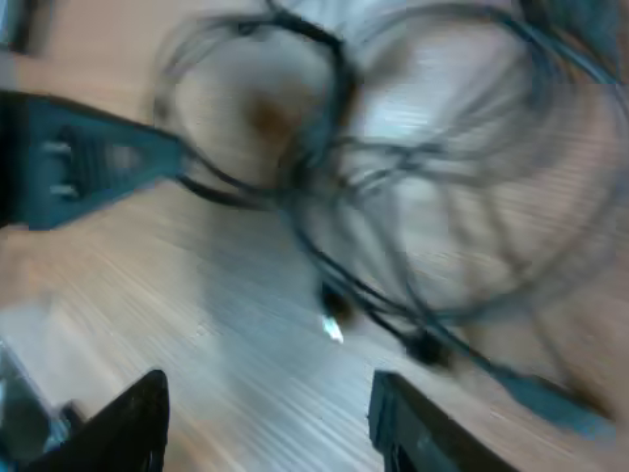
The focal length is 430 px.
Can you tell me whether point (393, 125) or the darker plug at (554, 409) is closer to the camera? darker plug at (554, 409)
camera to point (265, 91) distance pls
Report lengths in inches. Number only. 10
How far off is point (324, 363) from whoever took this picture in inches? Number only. 10
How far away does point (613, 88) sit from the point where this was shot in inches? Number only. 6
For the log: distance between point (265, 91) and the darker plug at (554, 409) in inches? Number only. 9
